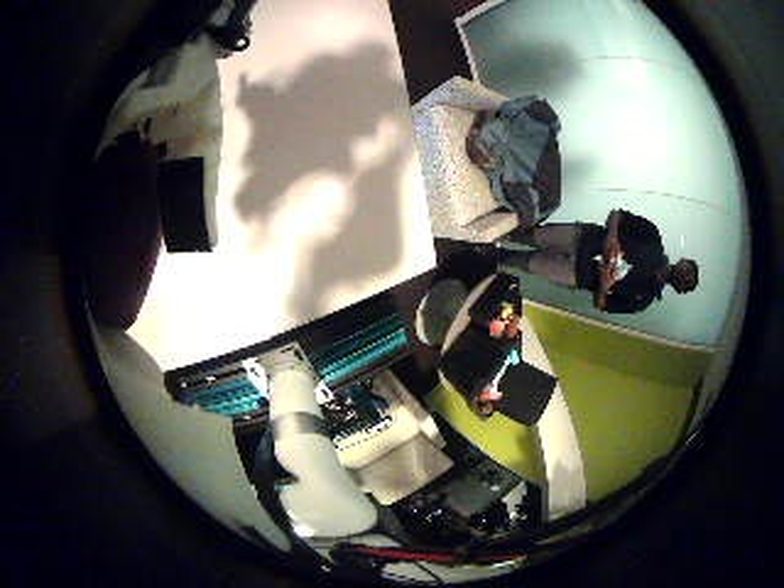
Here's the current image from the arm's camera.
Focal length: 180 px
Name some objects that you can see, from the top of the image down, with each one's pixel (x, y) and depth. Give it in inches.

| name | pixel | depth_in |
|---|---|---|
| blue denim jacket | [515, 143] | 36.3 |
| white armchair | [461, 202] | 35.3 |
| black box | [503, 290] | 39.1 |
| black box | [474, 358] | 31.5 |
| black box | [527, 390] | 26.4 |

